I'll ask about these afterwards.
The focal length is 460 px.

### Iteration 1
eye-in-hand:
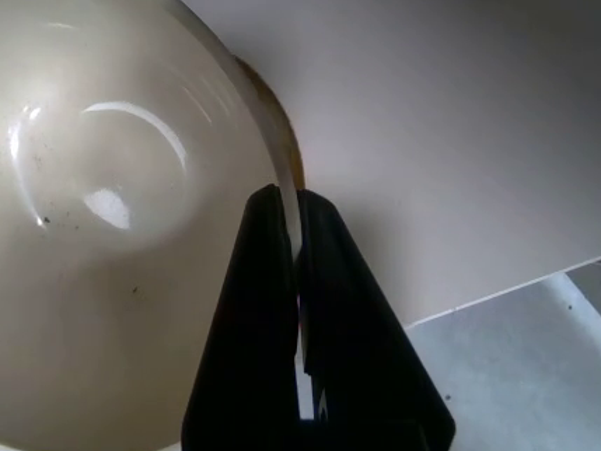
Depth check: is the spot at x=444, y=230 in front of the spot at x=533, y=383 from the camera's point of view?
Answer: Yes
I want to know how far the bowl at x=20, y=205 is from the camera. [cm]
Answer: 16.1 cm

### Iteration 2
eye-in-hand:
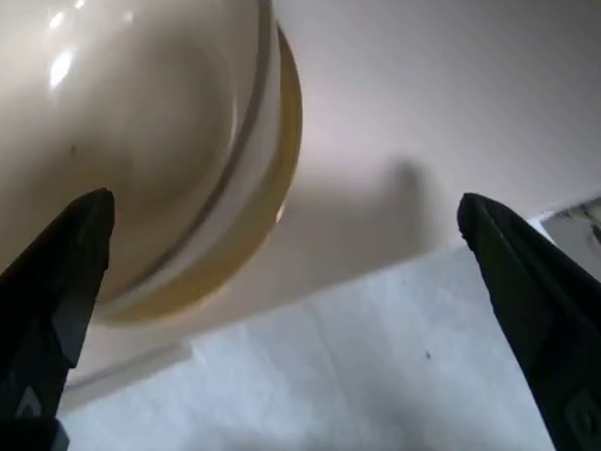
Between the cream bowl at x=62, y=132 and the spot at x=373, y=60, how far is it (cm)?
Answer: 11.9 cm

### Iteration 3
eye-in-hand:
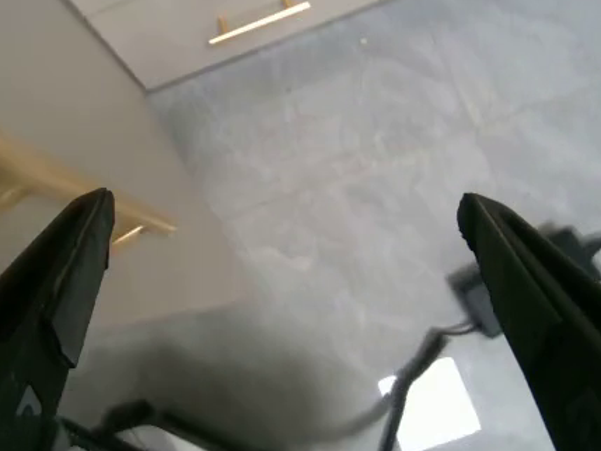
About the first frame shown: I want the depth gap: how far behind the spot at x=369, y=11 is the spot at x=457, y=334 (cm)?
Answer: 34.0 cm

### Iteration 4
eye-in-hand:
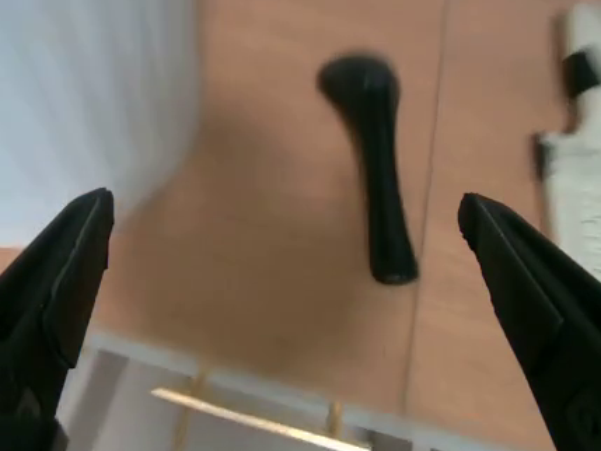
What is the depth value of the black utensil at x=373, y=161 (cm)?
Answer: 22.6 cm
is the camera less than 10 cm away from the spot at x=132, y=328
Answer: No
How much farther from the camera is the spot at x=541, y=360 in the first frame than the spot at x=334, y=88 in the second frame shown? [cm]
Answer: 32.8 cm
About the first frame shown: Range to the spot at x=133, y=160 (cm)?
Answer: 16.4 cm
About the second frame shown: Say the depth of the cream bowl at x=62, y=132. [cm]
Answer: 16.6 cm
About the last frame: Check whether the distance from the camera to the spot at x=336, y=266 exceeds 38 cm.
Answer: No
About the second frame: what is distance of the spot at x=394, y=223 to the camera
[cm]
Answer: 16.4 cm
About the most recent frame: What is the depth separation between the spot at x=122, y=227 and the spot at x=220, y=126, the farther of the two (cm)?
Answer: 3.4 cm
